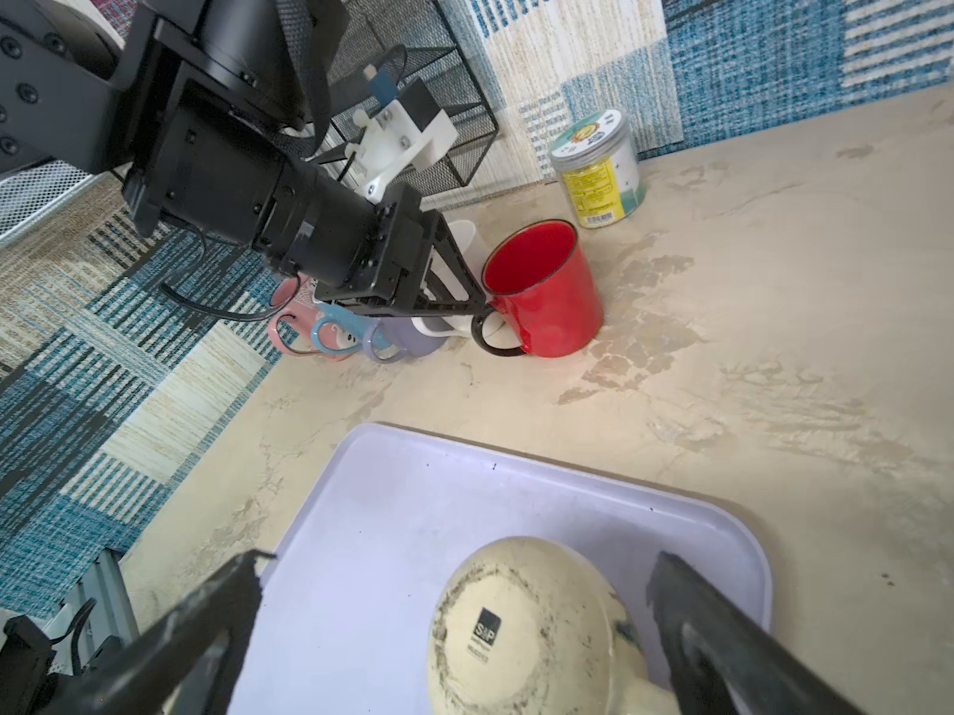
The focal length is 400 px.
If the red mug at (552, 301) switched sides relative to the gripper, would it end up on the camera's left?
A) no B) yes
B

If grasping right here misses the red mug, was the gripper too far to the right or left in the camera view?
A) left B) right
A

